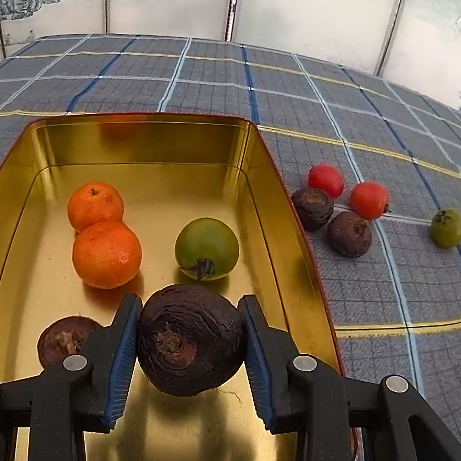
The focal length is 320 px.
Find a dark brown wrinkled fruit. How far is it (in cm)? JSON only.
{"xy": [191, 344], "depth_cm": 9.7}
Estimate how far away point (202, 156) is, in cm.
25.8
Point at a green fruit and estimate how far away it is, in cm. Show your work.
Pixel: (208, 244)
Opposite edges: (175, 249), (239, 249)
Size in pixels = 239 − 175 = 64 px
Physical size ≈ 3.6 cm
Depth = focal length × physical size / size in pixels = 320 × 3.6 / 64 = 18.0 cm
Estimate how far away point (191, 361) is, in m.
0.10
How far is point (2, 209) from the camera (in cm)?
18.1
